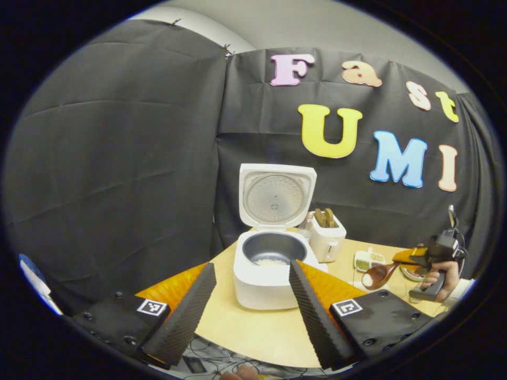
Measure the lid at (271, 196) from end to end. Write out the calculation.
Physical size ≈ 25.8 cm
Opposite edges: (238, 195), (311, 198)
Size in pixels = √((311 - 238)² + (198 - 195)²) = 73 px
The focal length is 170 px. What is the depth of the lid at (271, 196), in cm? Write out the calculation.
Depth = focal length × physical size / size in pixels = 170 × 25.8 / 73 = 60.1 cm
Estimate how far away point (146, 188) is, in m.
0.70
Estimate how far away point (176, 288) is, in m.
0.09
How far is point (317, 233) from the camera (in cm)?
63.3
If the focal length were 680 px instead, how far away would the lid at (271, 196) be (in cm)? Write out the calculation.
Depth = focal length × physical size / size in pixels = 680 × 25.8 / 73 = 240.3 cm
